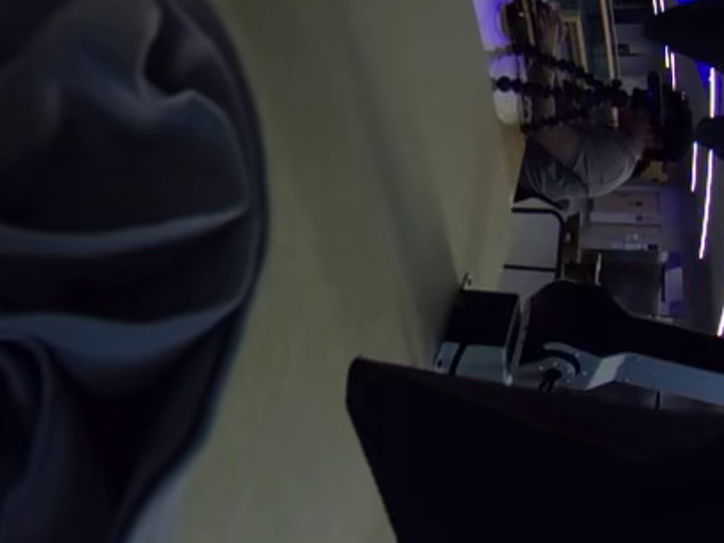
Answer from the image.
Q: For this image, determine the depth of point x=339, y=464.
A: 0.355 m.
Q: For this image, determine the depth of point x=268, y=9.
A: 0.257 m.
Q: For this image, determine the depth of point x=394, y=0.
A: 0.396 m.
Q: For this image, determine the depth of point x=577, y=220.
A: 2.719 m.
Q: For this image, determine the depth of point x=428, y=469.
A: 0.086 m.
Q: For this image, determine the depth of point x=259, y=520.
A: 0.281 m.
